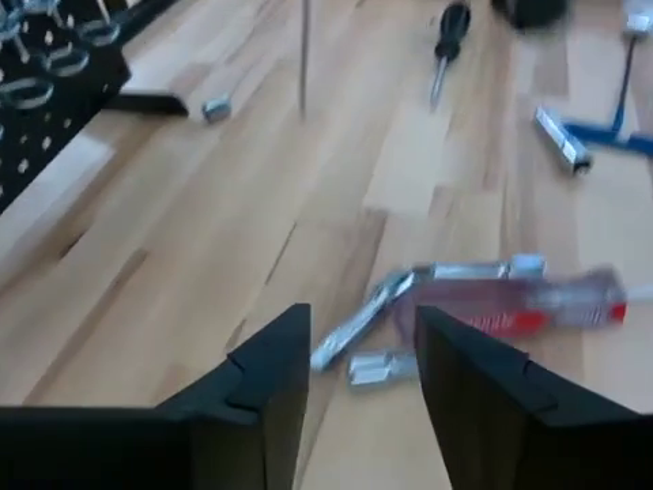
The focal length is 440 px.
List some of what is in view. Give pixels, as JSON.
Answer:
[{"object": "clear-handled screwdriver", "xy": [516, 296]}]

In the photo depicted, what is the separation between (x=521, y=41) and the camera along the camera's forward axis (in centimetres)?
42.1

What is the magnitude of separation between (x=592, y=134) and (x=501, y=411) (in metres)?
0.323

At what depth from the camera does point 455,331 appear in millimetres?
87

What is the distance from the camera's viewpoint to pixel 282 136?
1.153 ft

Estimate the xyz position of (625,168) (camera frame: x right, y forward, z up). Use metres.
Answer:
(0.202, 0.298, 0.052)

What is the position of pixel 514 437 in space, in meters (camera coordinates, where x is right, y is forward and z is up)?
(0.026, 0.060, -0.027)

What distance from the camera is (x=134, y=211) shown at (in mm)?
308

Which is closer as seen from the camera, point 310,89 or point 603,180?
point 603,180

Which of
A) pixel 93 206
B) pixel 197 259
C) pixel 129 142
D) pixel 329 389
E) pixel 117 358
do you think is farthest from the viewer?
pixel 129 142

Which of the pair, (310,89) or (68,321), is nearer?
(68,321)

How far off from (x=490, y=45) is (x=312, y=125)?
0.202 m

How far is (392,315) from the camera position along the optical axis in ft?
0.741

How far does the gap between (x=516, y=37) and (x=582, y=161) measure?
0.203 metres

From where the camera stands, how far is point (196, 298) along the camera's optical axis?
0.837 ft

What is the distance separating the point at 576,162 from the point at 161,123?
1.057 ft

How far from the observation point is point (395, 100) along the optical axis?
0.372 m

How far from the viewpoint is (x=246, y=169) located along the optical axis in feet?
1.077
